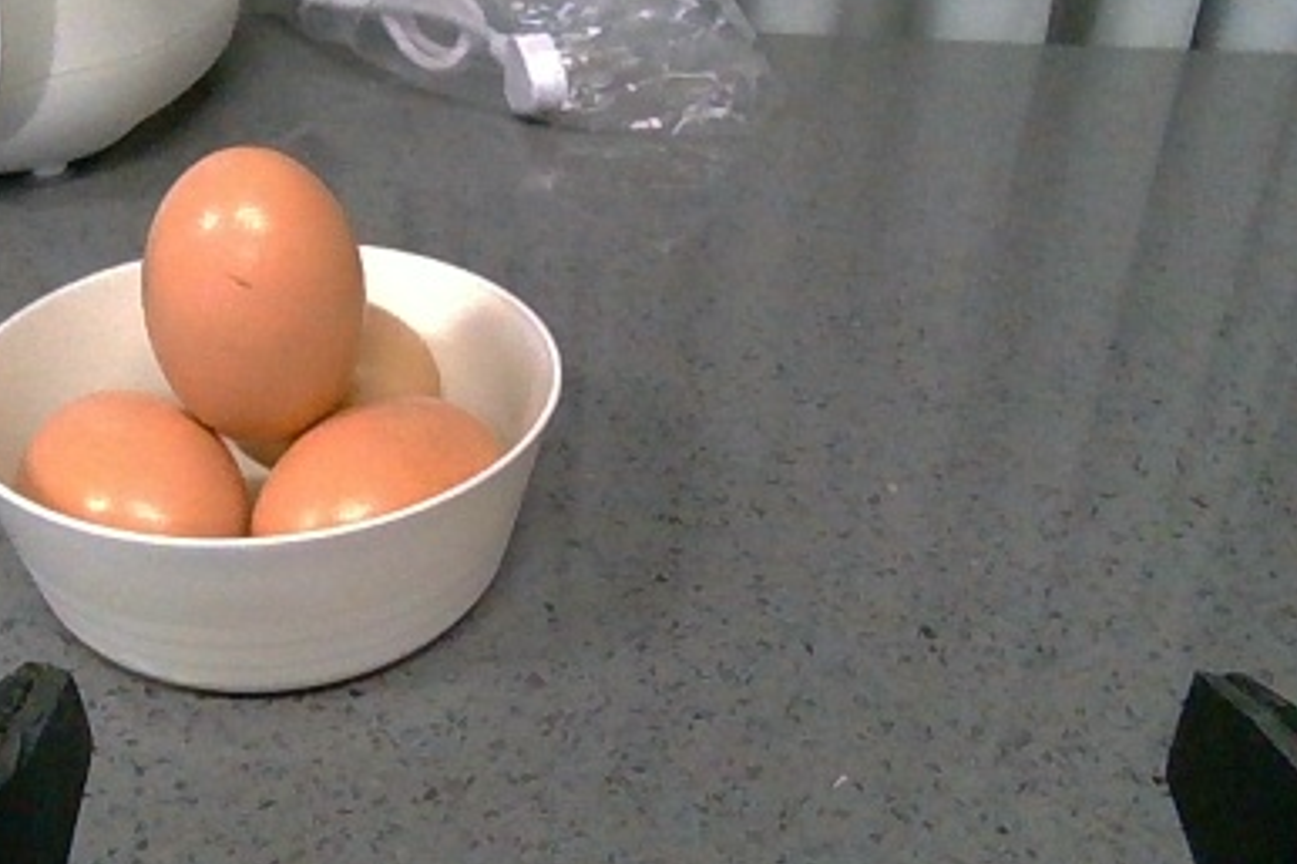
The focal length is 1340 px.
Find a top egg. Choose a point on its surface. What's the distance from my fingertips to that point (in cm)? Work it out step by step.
Where the fingertips would meet: at (601, 706), depth ~ 10.0 cm
Top egg: at (257, 297), depth ~ 24.4 cm
Forward = object depth - fingertip depth = 24.4 - 10.0 = 14.4 cm
Right of the fingertips ~ -5.1 cm
Down from the fingertips ~ -4.2 cm
Total distance = sqrt(forward**2 + right**2 + down**2) = sqrt(14.4**2 + (-5.1)**2 + (-4.2)**2) = 15.8 cm
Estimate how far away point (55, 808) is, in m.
0.10
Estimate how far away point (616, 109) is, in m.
0.53
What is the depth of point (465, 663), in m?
0.26
